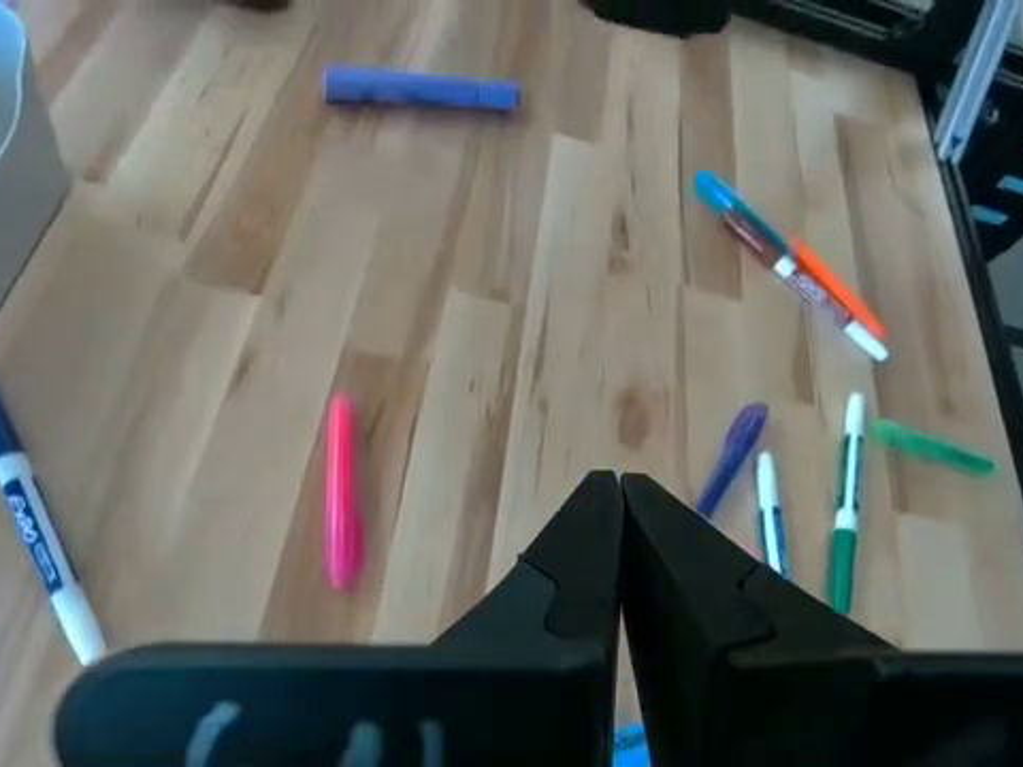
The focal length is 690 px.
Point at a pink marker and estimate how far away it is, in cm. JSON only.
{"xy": [339, 480], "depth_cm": 30.2}
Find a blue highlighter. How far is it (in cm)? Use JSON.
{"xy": [742, 435], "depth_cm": 37.1}
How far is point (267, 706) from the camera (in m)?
0.04
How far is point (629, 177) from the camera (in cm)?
45.2
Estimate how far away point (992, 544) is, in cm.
39.2
